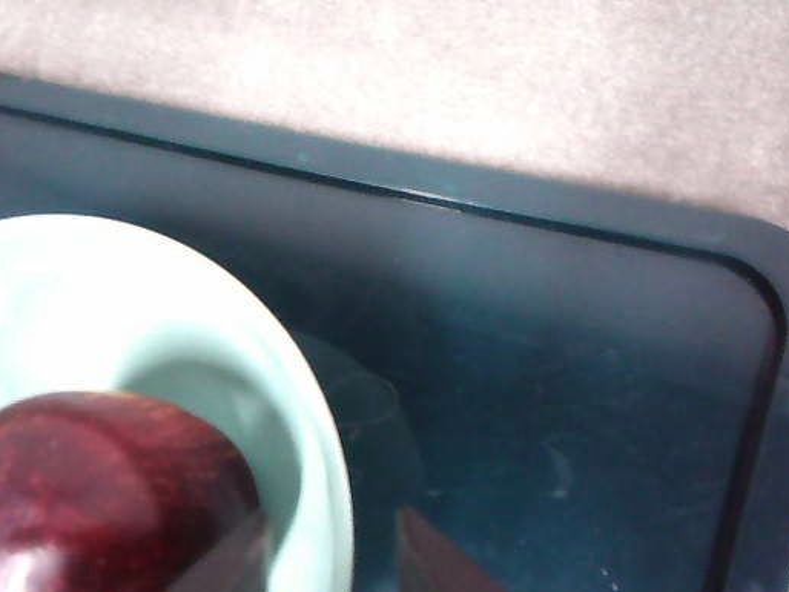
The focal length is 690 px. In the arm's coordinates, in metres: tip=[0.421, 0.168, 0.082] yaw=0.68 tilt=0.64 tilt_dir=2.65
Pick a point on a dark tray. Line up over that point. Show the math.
Dark tray: pixel (561, 368)
Where the gripper would land: (335, 532)
Gap right in the image ≈ 0.042 m
Gap up in the image ≈ 0.037 m
Image right, in the arm's axes = (cos(yaw), sin(yaw)) = (cos(0.68), sin(0.68)) = (0.778, 0.629)
Image up, in the arm's axes = (-sin(yaw), cos(yaw)) = (-0.629, 0.778)
Move = gap right × image right + gap up × image up = 0.042 × (0.778, 0.629) + 0.037 × (-0.629, 0.778) = (0.009, 0.055) m
New position = tip + move = (0.421, 0.168) + (0.009, 0.055) = (0.430, 0.223) m
Length of the move = √(0.009² + 0.055²) = 0.056 m
Lined up to begin with (within 0.02 m)? 0.056 ≥ 0.02, so no
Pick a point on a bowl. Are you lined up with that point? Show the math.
Bowl: pixel (16, 307)
Where the gripper would land: (335, 532)
Gap right in the image ≈ -0.074 m
Gap up in the image ≈ 0.047 m
Image right, in the arm's axes = (cos(yaw), sin(yaw)) = (cos(0.68), sin(0.68)) = (0.778, 0.629)
Image up, in the arm's axes = (-sin(yaw), cos(yaw)) = (-0.629, 0.778)
Move = gap right × image right + gap up × image up = -0.074 × (0.778, 0.629) + 0.047 × (-0.629, 0.778) = (-0.087, -0.010) m
New position = tip + move = (0.421, 0.168) + (-0.087, -0.010) = (0.334, 0.158) m
Length of the move = √((-0.087)² + (-0.010)²) = 0.088 m
Lined up (within 0.02 m)? 0.088 ≥ 0.02, so no
